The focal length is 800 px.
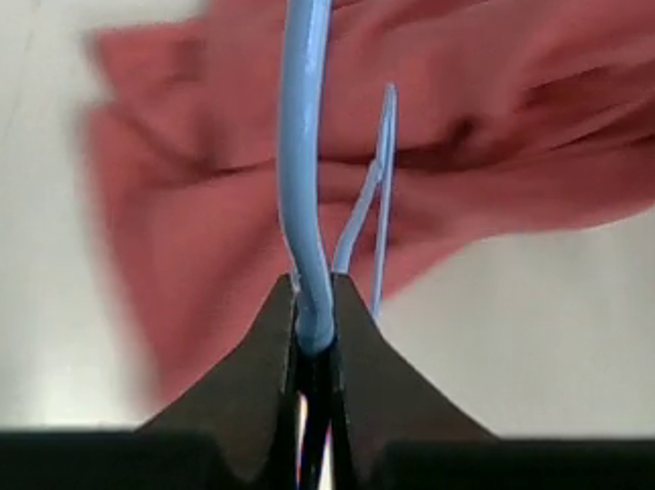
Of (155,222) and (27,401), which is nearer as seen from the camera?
(27,401)

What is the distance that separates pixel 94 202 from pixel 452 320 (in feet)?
0.876

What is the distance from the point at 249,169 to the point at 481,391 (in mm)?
234

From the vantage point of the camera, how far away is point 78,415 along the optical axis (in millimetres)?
471

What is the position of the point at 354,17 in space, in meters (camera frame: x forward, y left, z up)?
(0.547, -0.019, 0.159)

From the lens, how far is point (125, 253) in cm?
49.7

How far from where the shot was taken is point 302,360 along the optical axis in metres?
0.101

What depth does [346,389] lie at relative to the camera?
9.3 centimetres

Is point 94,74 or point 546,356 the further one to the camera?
point 546,356

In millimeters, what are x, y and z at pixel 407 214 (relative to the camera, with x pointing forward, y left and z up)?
(526, -53, 21)

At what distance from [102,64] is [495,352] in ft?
1.139

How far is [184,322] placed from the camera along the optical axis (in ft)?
1.645

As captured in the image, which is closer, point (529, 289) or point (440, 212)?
point (440, 212)

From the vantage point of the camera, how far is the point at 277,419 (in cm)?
8.3

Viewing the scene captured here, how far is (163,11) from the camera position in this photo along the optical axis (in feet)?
1.771

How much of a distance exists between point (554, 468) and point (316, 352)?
70 mm

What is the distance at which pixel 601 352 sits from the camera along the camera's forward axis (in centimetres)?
63.9

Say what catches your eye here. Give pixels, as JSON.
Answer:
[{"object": "t-shirt", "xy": [521, 125]}]
